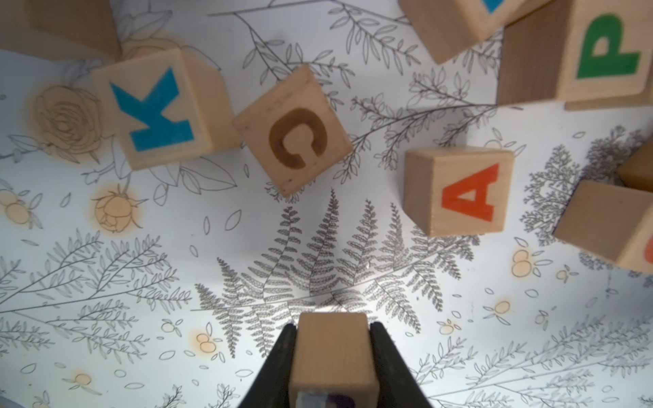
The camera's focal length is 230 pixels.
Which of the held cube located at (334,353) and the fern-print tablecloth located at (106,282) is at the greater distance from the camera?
the fern-print tablecloth
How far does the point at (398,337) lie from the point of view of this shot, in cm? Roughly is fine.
about 14 centimeters
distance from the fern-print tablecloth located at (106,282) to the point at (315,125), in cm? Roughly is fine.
about 14 centimeters
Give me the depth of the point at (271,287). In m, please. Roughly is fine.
about 0.12 meters
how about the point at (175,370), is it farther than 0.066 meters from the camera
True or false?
true
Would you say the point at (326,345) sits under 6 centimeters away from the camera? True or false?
false
